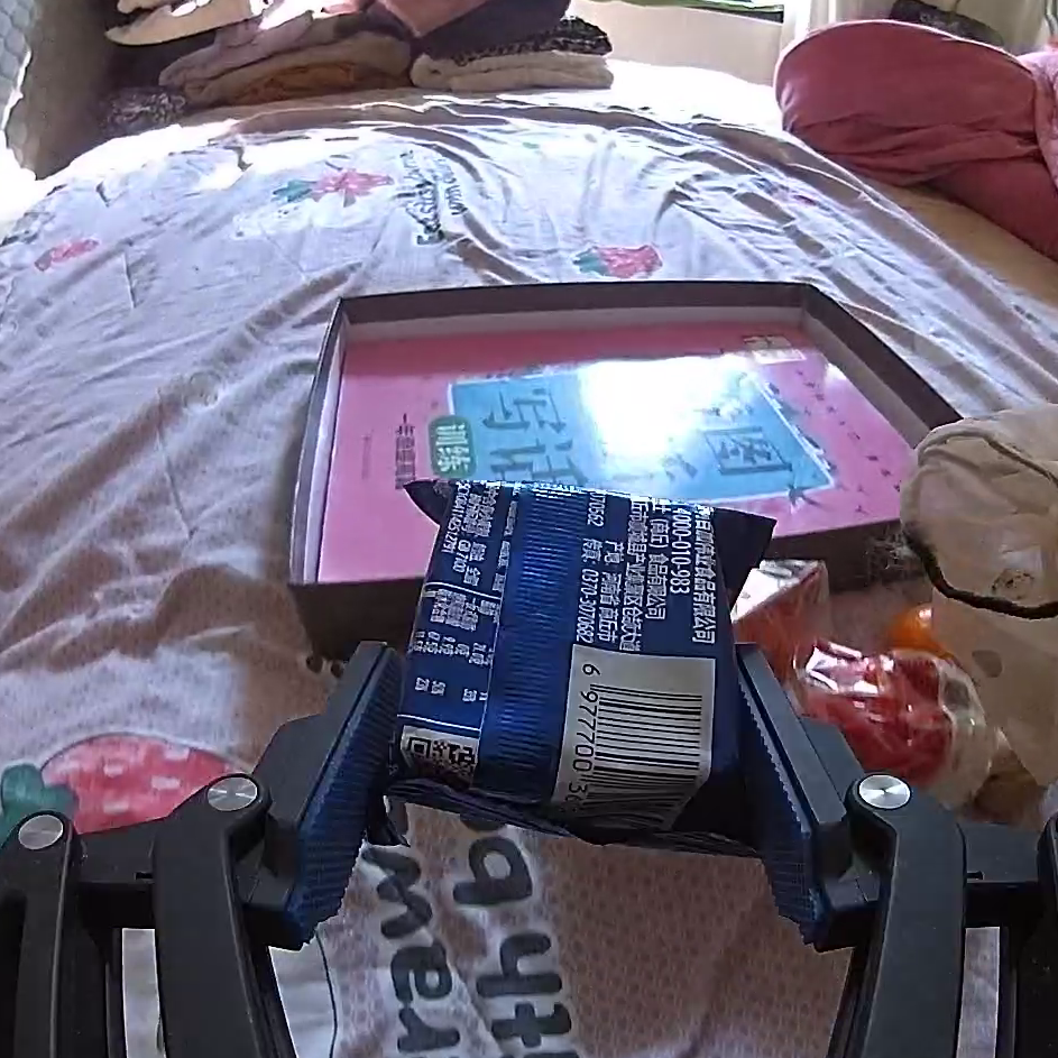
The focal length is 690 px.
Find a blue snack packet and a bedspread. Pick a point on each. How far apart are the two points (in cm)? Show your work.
Blue snack packet: pixel (573, 672), depth ≈ 9.7 cm
Bedspread: pixel (12, 591), depth ≈ 22.3 cm
Difference in the image plane ≈ 23.7 cm
Depth difference = 22.3 - 9.7 = 12.6 cm
Straight-line distance = sqrt(difference in the image plane^2 + depth difference^2) = sqrt(23.7^2 + 12.6^2) = 26.8 cm
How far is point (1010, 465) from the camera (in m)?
0.112
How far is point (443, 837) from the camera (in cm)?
17.4
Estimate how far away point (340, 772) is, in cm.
8.4
